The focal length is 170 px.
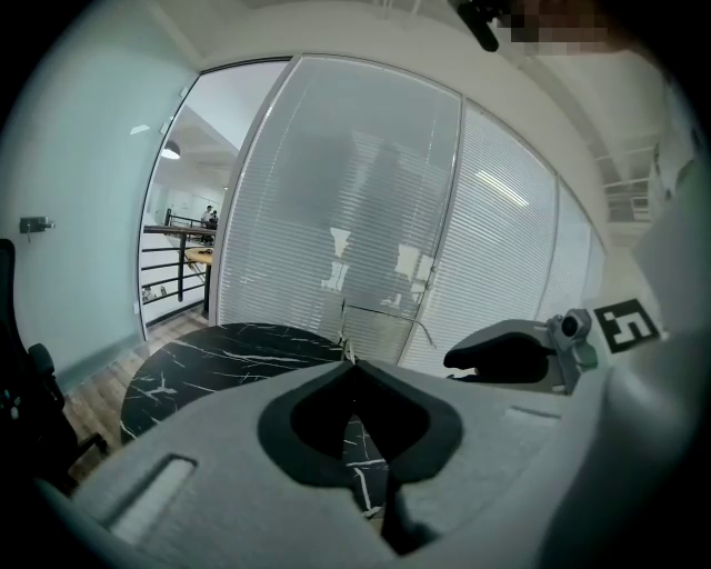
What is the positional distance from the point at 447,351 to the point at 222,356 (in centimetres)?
111.8

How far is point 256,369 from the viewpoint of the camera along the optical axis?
0.463m

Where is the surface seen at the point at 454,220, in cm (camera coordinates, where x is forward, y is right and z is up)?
(78.3, 53.1, 33.2)

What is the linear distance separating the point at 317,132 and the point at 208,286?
2.056 meters

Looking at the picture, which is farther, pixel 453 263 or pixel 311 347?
pixel 453 263

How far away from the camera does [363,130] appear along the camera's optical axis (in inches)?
26.85

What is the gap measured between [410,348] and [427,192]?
0.839m

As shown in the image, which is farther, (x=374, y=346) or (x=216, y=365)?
(x=374, y=346)

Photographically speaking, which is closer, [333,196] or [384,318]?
[333,196]

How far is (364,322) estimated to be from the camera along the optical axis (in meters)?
0.846

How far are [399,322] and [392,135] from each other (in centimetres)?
99.3

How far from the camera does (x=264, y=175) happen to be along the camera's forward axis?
0.694 meters

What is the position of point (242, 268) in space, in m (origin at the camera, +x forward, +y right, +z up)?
(0.767, -0.573, 0.075)

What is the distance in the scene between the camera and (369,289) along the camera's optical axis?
81.9 centimetres

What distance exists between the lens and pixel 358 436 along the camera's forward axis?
348 mm

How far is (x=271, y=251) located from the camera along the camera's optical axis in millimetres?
764

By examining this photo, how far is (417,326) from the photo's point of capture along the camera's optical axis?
0.862 meters

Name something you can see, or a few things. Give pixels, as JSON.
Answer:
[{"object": "thin wire glasses", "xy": [378, 312]}]
